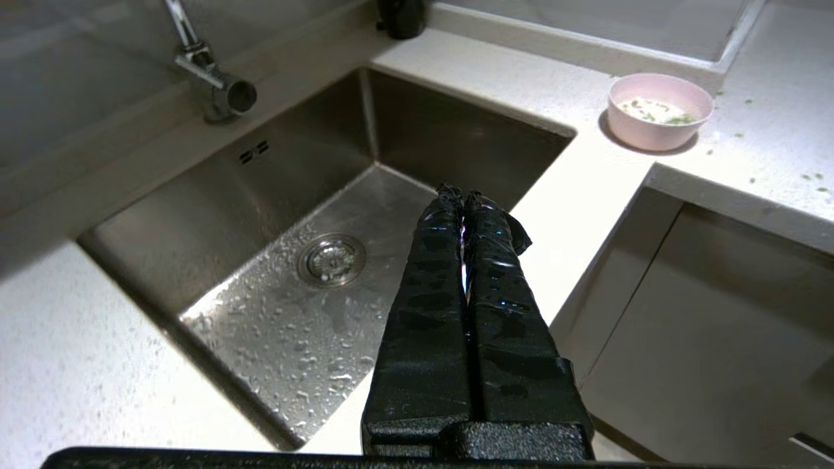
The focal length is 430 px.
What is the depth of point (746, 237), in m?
0.508
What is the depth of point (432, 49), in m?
0.727
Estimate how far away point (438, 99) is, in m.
0.660
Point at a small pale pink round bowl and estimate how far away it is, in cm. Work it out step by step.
Pixel: (649, 135)
Endpoints: (608, 108), (709, 116)
Size in pixels = sqrt((709 - 608)^2 + (116 - 108)^2) = 101 px
Real size: about 12.0 cm
Depth = focal length * real size / size in pixels = 430 * 12.0 / 101 = 51.1 cm
